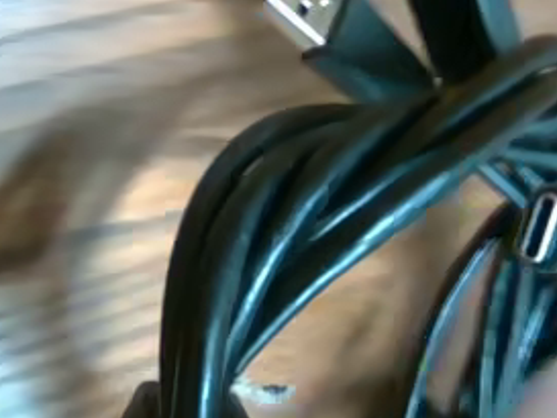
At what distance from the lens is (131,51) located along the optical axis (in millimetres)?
105

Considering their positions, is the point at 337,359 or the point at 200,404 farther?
the point at 337,359

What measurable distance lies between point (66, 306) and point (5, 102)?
0.124ft

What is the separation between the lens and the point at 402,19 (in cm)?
14.7

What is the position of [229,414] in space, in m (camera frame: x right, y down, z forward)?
(-0.006, 0.026, 0.083)

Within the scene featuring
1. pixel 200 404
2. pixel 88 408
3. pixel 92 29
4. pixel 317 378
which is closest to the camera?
pixel 200 404

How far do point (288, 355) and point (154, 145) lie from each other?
6.9cm

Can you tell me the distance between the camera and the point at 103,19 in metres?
0.10

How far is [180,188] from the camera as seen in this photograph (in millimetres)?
121

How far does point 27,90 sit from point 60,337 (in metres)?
0.04

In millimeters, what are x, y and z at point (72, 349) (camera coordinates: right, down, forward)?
(-37, 25, 116)

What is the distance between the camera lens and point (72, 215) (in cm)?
10.7

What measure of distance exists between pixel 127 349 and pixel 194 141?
0.04 m

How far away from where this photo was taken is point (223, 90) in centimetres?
12.0

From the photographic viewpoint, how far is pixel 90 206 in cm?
10.9

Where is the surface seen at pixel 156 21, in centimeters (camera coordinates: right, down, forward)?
(-2.0, -3.1, 10.6)

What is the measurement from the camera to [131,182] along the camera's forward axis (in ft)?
0.37

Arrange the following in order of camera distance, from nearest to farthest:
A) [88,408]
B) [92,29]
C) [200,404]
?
[200,404]
[92,29]
[88,408]

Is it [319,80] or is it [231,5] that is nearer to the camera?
[231,5]

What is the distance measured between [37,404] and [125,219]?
37 millimetres

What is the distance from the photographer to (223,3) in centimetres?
11.4
